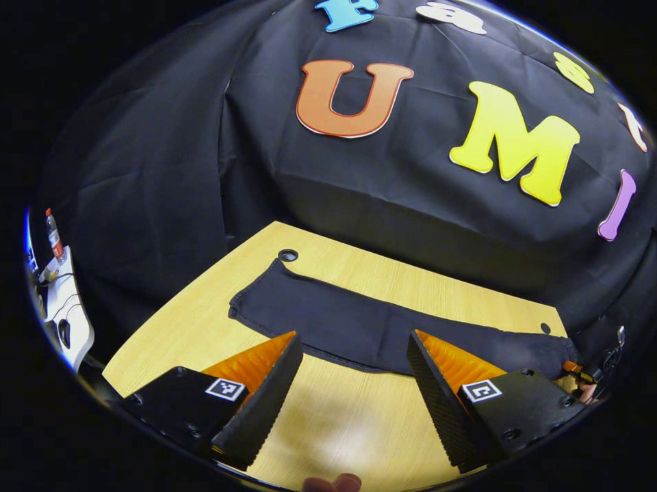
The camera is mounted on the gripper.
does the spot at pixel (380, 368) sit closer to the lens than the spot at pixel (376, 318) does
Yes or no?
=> yes
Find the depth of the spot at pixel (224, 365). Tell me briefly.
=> Around 9.3 centimeters.
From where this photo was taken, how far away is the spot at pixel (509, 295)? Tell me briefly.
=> 52.5 centimeters or so.
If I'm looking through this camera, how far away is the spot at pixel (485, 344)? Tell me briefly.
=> Close to 36.4 centimeters.
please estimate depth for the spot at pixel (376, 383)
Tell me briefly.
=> Depth: 28.7 centimeters.
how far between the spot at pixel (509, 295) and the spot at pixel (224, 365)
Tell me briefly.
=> They're about 79.0 centimeters apart.
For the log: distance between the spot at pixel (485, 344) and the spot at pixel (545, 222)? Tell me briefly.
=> It comes to 41.0 centimeters.
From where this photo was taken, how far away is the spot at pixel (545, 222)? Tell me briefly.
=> I'd say 36.8 centimeters.
